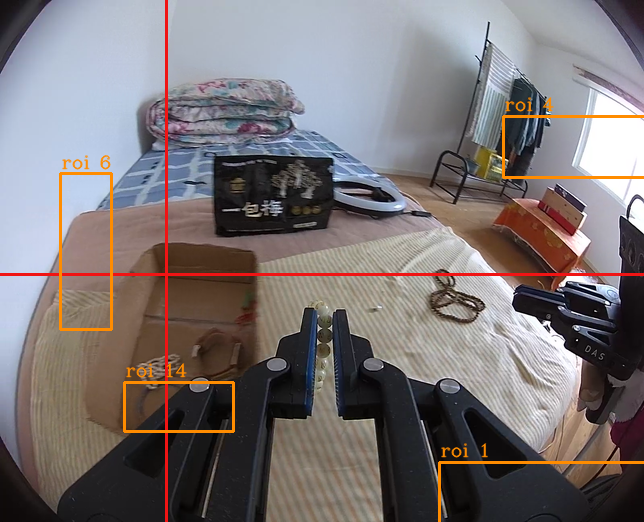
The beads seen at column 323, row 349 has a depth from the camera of 11.8 centimetres.
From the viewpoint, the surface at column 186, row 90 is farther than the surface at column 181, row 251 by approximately 46.1 centimetres.
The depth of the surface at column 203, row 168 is 73.2 centimetres.
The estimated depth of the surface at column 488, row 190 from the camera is 241.5 centimetres.
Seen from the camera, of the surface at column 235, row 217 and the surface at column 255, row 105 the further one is the surface at column 255, row 105.
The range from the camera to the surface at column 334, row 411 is 23.1 centimetres.
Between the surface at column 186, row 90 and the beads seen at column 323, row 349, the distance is 115.7 centimetres.
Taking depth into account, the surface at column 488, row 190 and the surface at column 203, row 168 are 296.1 centimetres apart.
